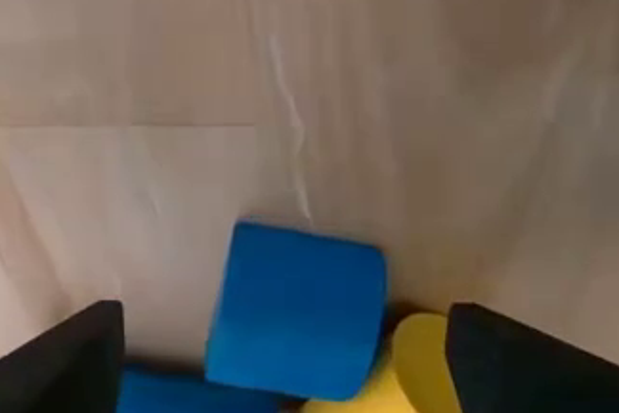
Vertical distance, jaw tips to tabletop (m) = 0.02
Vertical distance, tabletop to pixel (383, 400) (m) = 0.02
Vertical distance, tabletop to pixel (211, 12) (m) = 0.00
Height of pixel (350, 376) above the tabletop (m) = 0.02
